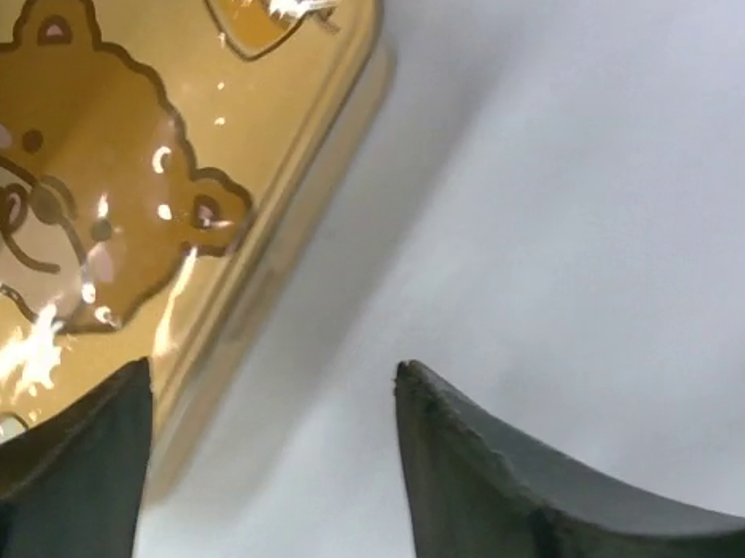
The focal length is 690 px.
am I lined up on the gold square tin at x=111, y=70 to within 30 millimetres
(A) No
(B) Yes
A
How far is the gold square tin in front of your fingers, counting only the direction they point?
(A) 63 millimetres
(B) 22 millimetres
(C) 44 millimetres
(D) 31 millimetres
A
